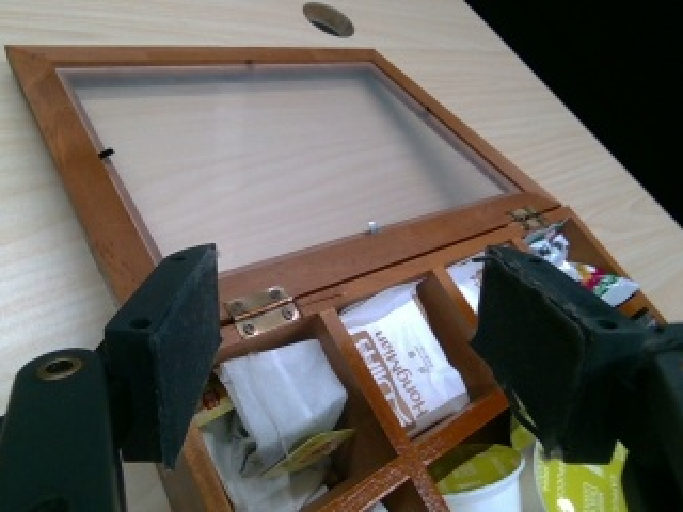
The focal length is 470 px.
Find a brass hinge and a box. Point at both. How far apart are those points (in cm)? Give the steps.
Brass hinge: at (265, 310), depth ≈ 16.5 cm
Box: at (282, 154), depth ≈ 28.7 cm
Offset in the image plane ≈ 8.2 cm
Depth offset = 28.7 - 16.5 = 12.2 cm
Straight-line distance = sqrt(offset in the image plane^2 + depth offset^2) = sqrt(8.2^2 + 12.2^2) = 14.7 cm
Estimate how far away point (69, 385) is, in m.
0.061
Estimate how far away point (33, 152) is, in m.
0.222
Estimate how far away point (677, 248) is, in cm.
41.6
